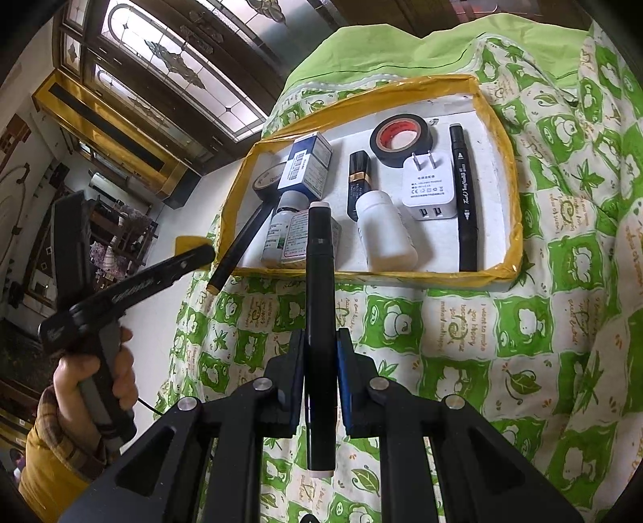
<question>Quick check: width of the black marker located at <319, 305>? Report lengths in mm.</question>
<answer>14 mm.</answer>
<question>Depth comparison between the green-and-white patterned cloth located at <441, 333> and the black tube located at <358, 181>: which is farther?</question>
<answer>The black tube.</answer>
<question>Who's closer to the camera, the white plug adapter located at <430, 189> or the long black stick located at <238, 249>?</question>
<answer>The white plug adapter.</answer>
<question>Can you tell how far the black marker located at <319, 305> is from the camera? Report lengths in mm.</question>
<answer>116 mm.</answer>
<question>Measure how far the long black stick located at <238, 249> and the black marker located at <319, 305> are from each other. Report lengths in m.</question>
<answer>0.160 m.</answer>
